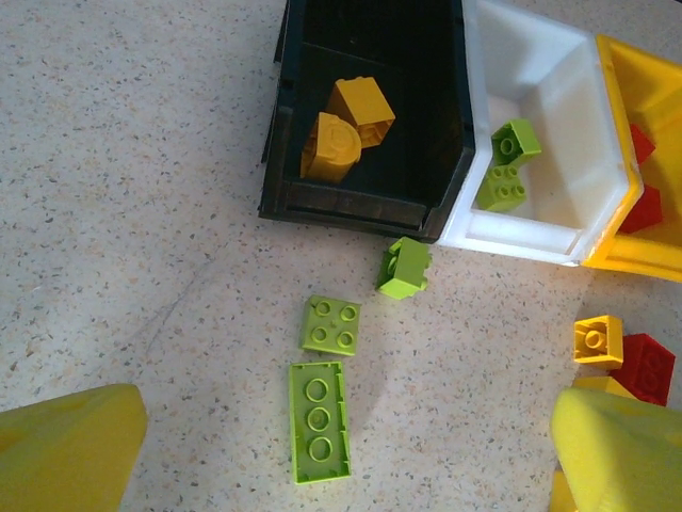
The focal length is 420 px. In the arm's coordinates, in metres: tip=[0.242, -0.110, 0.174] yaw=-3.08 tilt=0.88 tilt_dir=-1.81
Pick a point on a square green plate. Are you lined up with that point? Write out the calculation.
Square green plate: pixel (331, 325)
Where the gripper would land if lowered vertically: (253, 409)
Offset right in the image ≈ 0.040 m
Offset up in the image ≈ 0.047 m
Image right, in the arm's axes = (cos(yaw), sin(yaw)) = (cos(-3.08), sin(-3.08)) = (-0.998, -0.062)
Image up, in the arm's axes = (-sin(yaw), cos(yaw)) = (0.062, -0.998)
Move = offset right × image right + offset up × image up = 0.040 × (-0.998, -0.062) + 0.047 × (0.062, -0.998) = (-0.037, -0.049) m
New position = tip + move = (0.242, -0.110) + (-0.037, -0.049) = (0.205, -0.159) m
Distance to move = √((-0.037)² + (-0.049)²) = 0.061 m
Lined up (within 0.02 m)? 0.061 ≥ 0.02, so no
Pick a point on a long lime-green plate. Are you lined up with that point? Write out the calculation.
Long lime-green plate: pixel (318, 421)
Where the gripper would land if lowered vertically: (253, 409)
Offset right in the image ≈ 0.036 m
Offset up in the image ≈ -0.007 m
Image right, in the arm's axes = (cos(yaw), sin(yaw)) = (cos(-3.08), sin(-3.08)) = (-0.998, -0.062)
Image up, in the arm's axes = (-sin(yaw), cos(yaw)) = (0.062, -0.998)
Move = offset right × image right + offset up × image up = 0.036 × (-0.998, -0.062) + (-0.007) × (0.062, -0.998) = (-0.036, 0.005) m
New position = tip + move = (0.242, -0.110) + (-0.036, 0.005) = (0.206, -0.105) m
Distance to move = √((-0.036)² + 0.005²) = 0.036 m
Lined up (within 0.02 m)? 0.036 ≥ 0.02, so no
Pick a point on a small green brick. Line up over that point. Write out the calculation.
Small green brick: pixel (405, 268)
Where the gripper would land if lowered vertically: (253, 409)
Offset right in the image ≈ 0.084 m
Offset up in the image ≈ 0.084 m
Image right, in the arm's axes = (cos(yaw), sin(yaw)) = (cos(-3.08), sin(-3.08)) = (-0.998, -0.062)
Image up, in the arm's axes = (-sin(yaw), cos(yaw)) = (0.062, -0.998)
Move = offset right × image right + offset up × image up = 0.084 × (-0.998, -0.062) + 0.084 × (0.062, -0.998) = (-0.079, -0.089) m
New position = tip + move = (0.242, -0.110) + (-0.079, -0.089) = (0.163, -0.199) m
Distance to move = √((-0.079)² + (-0.089)²) = 0.119 m
Lined up to begin with (within 0.02 m)? 0.119 ≥ 0.02, so no
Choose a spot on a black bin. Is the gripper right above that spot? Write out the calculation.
Black bin: pixel (362, 208)
Where the gripper would land if lowered vertically: (253, 409)
Offset right in the image ≈ 0.053 m
Offset up in the image ≈ 0.118 m
Image right, in the arm's axes = (cos(yaw), sin(yaw)) = (cos(-3.08), sin(-3.08)) = (-0.998, -0.062)
Image up, in the arm's axes = (-sin(yaw), cos(yaw)) = (0.062, -0.998)
Move = offset right × image right + offset up × image up = 0.053 × (-0.998, -0.062) + 0.118 × (0.062, -0.998) = (-0.046, -0.121) m
New position = tip + move = (0.242, -0.110) + (-0.046, -0.121) = (0.196, -0.231) m
Distance to move = √((-0.046)² + (-0.121)²) = 0.129 m
Lined up (within 0.02 m)? 0.129 ≥ 0.02, so no
